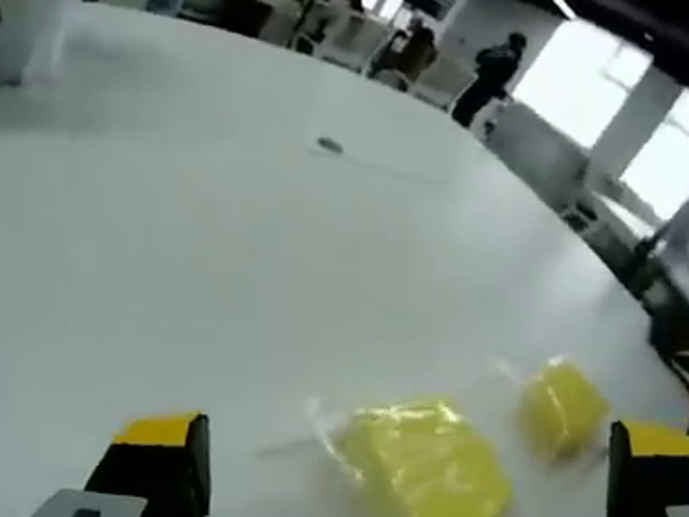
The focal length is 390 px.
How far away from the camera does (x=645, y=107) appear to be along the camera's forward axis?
346.1 cm

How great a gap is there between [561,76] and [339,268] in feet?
18.362

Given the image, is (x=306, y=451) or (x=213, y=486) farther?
(x=306, y=451)

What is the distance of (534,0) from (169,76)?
6.236 meters

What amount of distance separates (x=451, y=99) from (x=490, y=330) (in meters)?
2.894

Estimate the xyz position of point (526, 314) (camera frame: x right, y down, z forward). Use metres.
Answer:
(0.213, 0.069, 0.419)

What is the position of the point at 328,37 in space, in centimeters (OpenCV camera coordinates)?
(-15.5, -146.9, 231.0)

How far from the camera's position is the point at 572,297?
52.9 centimetres

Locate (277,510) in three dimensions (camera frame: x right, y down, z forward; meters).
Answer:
(-0.038, 0.124, 0.162)

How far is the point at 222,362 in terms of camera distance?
216mm

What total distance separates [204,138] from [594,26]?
230.23 inches

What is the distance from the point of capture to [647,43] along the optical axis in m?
3.186

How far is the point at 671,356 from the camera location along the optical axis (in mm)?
532

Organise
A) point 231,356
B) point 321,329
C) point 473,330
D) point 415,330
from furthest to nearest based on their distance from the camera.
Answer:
point 473,330 → point 415,330 → point 321,329 → point 231,356

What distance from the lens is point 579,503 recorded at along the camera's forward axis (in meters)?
0.224

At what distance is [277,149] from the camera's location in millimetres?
449

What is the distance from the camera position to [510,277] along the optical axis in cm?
47.7

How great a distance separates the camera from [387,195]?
1.612ft

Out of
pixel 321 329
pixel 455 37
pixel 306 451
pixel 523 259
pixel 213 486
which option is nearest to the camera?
pixel 213 486

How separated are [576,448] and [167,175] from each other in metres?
0.440

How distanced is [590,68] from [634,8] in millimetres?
1309

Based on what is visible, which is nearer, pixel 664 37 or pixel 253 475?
pixel 253 475

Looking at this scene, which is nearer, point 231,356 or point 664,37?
point 231,356
